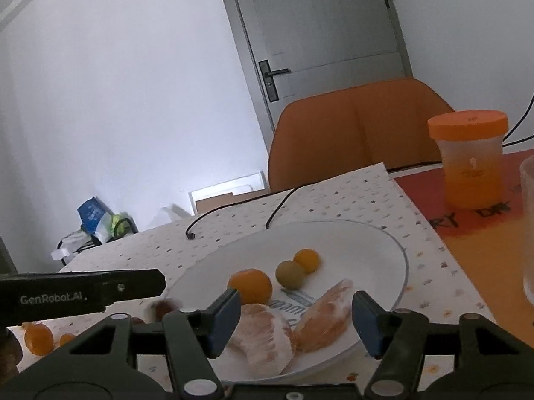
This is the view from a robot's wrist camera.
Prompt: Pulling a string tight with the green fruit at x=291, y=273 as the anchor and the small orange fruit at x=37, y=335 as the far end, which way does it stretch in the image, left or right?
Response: Left

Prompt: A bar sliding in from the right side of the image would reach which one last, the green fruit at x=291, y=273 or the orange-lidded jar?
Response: The green fruit

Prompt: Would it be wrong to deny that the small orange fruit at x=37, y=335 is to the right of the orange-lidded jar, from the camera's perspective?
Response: No

